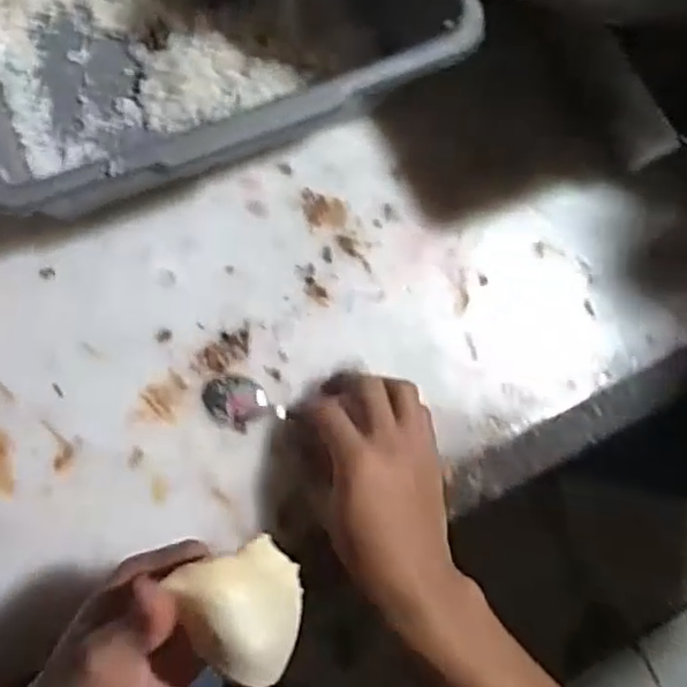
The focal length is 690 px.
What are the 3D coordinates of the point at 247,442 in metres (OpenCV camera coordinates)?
(-0.067, 0.062, 0.465)

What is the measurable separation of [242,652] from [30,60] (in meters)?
0.400

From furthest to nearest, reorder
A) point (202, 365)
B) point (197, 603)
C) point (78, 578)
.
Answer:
point (202, 365) → point (78, 578) → point (197, 603)

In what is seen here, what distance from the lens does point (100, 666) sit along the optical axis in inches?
12.77

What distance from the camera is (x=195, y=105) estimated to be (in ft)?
1.548

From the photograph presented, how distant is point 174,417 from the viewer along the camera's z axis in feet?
1.509

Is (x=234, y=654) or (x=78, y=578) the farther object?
(x=78, y=578)

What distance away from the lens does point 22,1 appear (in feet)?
1.416

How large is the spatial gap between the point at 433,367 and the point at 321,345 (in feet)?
0.267

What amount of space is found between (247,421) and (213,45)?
26.1 centimetres

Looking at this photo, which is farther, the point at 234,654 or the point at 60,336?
the point at 60,336

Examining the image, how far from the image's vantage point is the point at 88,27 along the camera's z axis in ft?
1.490

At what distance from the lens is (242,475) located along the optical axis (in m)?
0.465

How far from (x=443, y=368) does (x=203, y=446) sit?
0.175 metres

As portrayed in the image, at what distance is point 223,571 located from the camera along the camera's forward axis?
33.1cm

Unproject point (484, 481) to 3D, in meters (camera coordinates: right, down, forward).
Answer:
(0.090, 0.089, 0.519)

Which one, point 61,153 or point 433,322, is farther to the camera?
point 433,322

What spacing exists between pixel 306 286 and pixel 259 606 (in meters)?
0.223

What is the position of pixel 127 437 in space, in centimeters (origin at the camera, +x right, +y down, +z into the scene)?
(-14.4, 6.0, 45.2)

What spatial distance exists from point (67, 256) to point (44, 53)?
154 mm

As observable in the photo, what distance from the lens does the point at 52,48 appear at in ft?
1.496

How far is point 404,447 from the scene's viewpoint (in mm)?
428

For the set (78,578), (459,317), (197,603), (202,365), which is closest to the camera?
(197,603)
